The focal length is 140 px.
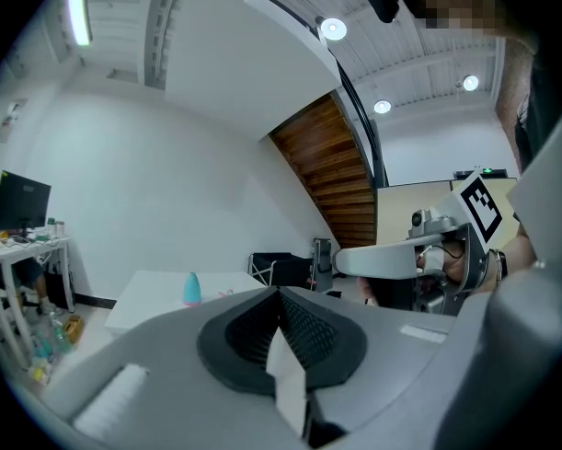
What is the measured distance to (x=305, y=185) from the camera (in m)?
2.583

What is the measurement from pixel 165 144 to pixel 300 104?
5.076 feet

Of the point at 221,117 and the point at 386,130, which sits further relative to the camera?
the point at 386,130

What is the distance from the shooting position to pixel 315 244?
2.627 metres

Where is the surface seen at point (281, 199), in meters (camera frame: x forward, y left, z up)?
(2.250, -0.016, 0.426)

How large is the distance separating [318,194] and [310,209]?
340 millimetres

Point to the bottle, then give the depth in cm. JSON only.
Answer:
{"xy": [191, 287], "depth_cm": 49.0}

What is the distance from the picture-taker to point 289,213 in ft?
7.749

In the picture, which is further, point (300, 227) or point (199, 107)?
point (300, 227)

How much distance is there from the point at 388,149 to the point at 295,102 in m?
4.309

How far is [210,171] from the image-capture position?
148.7 centimetres

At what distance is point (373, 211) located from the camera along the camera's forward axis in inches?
85.74

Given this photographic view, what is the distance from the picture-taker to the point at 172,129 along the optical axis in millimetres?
1127

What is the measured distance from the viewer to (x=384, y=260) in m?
0.090

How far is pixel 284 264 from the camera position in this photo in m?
1.578

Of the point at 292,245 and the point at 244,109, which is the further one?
the point at 292,245

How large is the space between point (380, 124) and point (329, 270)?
529.0 cm

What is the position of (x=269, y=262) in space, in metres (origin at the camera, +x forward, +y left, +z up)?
(1.548, 0.125, -0.431)
